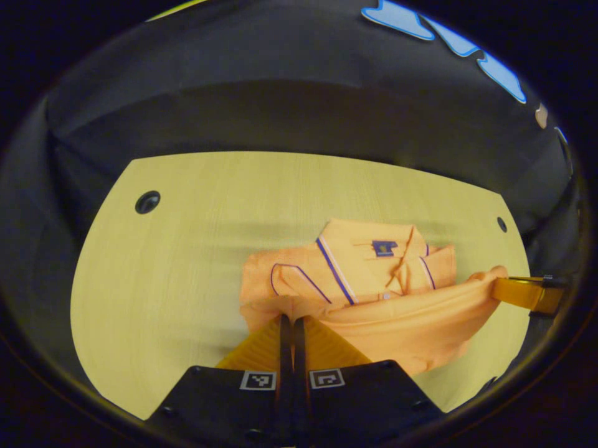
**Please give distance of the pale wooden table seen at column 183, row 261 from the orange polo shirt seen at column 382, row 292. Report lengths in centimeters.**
Close to 30.2 cm.

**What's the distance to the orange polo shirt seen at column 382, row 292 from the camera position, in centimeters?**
The orange polo shirt seen at column 382, row 292 sits about 25.7 cm away.

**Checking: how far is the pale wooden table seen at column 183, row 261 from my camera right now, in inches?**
Approximately 10.2 in.

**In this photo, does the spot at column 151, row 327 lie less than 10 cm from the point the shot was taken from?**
no

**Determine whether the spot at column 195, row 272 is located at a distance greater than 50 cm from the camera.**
no

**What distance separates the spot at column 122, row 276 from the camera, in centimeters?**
Maybe 22.3 cm.

